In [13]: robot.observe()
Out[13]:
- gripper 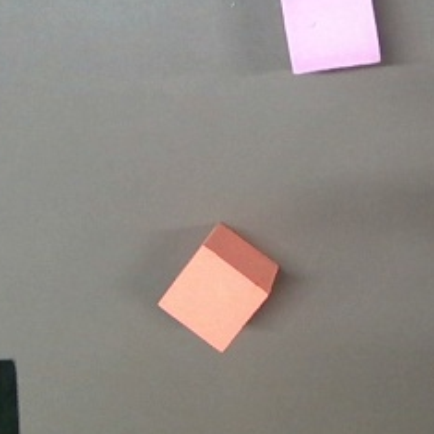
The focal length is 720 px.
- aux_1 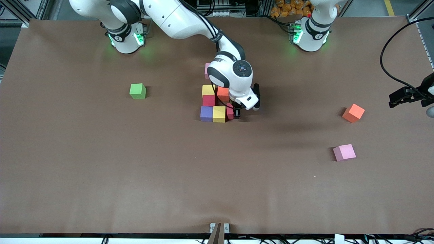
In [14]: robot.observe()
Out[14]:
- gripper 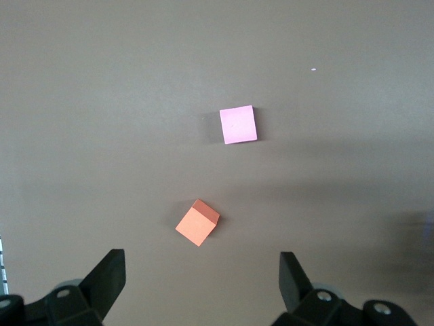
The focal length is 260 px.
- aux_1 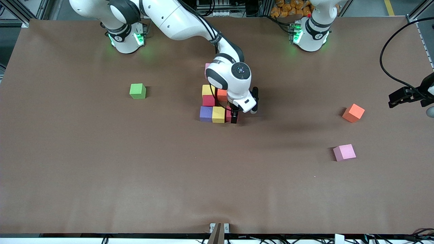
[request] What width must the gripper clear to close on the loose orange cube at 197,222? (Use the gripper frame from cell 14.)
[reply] About 6.1cm
